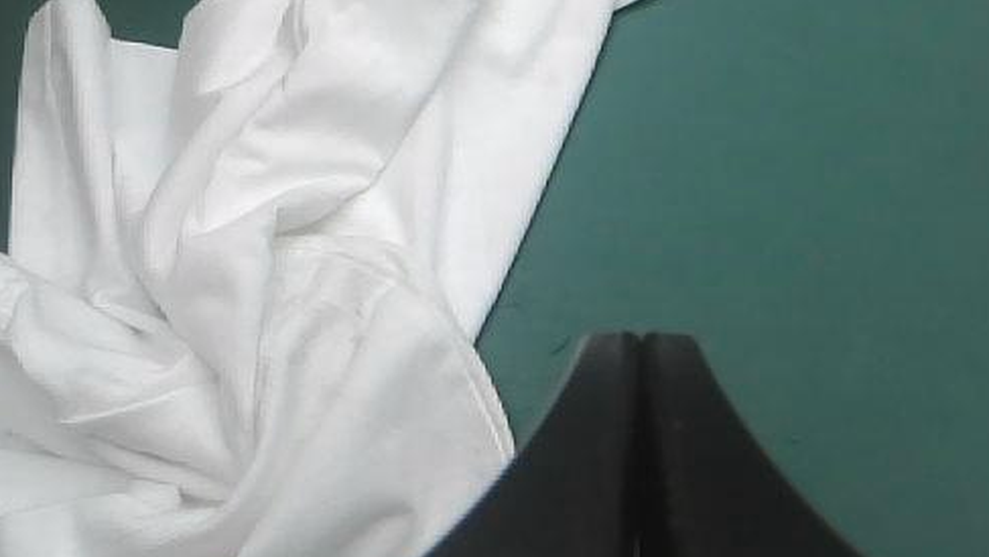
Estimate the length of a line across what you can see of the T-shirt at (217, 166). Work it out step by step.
True span ≈ 19.9 cm
Edges: (19, 94), (506, 271)
Apparent span = √((506 − 19)² + (271 − 94)²) = 518 px
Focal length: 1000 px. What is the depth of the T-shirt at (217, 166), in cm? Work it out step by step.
Depth = focal length × true span / apparent span = 1000 × 19.9 / 518 = 38.4 cm
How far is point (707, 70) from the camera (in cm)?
41.1
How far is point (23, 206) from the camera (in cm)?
36.4
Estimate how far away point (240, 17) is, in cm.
39.4
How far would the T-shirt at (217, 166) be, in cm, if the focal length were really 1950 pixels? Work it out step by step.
Depth = focal length × true span / apparent span = 1950 × 19.9 / 518 = 74.9 cm
